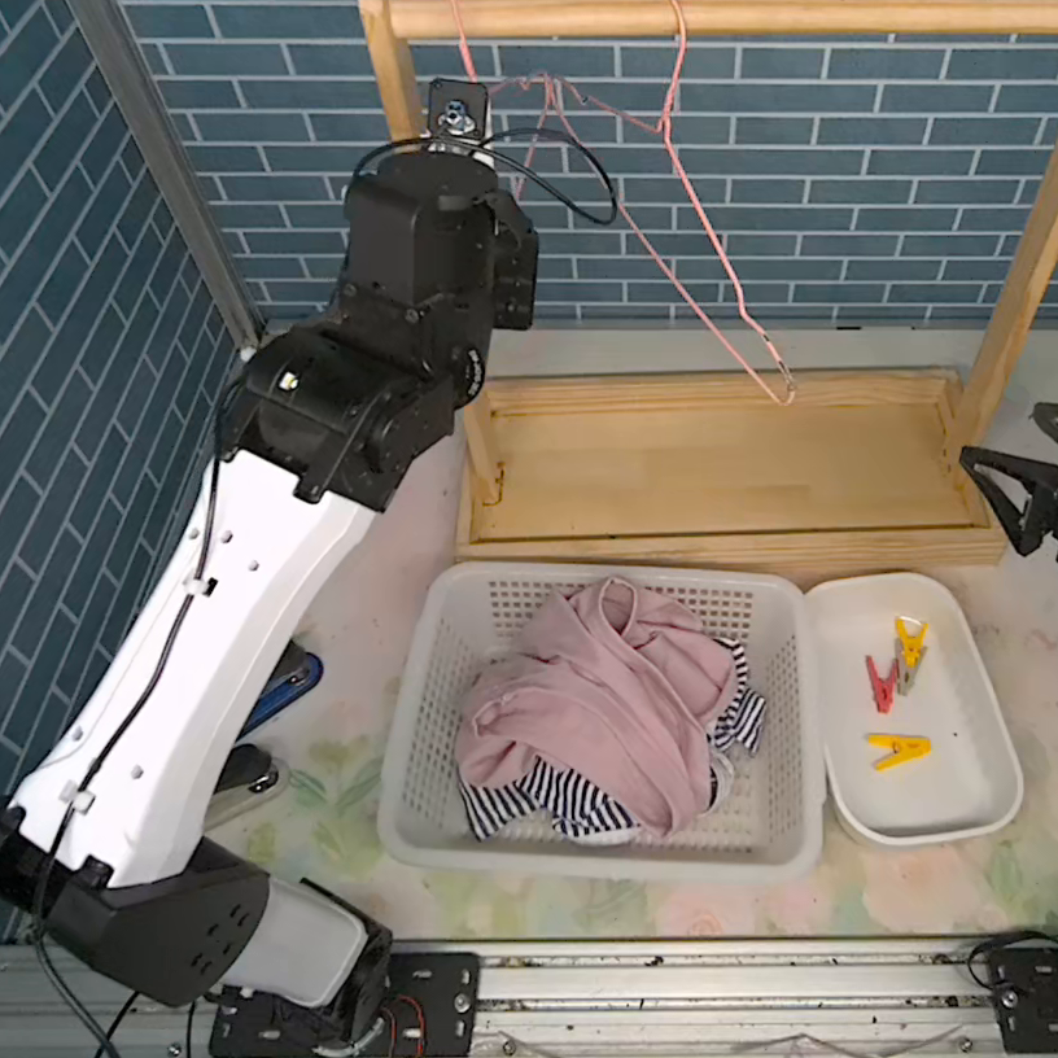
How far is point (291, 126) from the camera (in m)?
1.04
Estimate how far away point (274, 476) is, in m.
0.42
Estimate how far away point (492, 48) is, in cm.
98.3
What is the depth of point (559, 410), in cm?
113.3
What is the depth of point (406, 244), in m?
0.43
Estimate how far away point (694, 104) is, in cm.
103.0
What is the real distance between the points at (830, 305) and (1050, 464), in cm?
69.3
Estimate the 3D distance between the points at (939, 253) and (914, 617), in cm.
47.2
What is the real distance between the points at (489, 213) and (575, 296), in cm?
79.3
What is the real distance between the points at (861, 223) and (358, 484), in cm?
84.8
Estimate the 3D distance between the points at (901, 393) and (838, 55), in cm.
38.9
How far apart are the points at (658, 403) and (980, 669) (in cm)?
46.1
